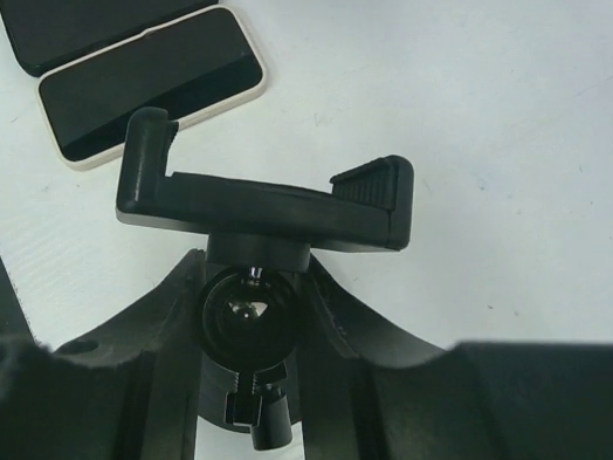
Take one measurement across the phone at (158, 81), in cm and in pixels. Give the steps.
Physical size ≈ 14.7 cm
Opposite edges: (50, 128), (250, 42)
Apparent size = √((250 - 50)² + (128 - 42)²) = 218 px
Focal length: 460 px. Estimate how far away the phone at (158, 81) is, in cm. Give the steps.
Distance = focal length · physical size / apparent size = 460 · 14.7 / 218 = 31.0 cm
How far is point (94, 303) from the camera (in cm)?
28.3
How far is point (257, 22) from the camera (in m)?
0.333
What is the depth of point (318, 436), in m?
0.096
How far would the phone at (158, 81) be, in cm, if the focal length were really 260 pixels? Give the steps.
Distance = focal length · physical size / apparent size = 260 · 14.7 / 218 = 17.5 cm
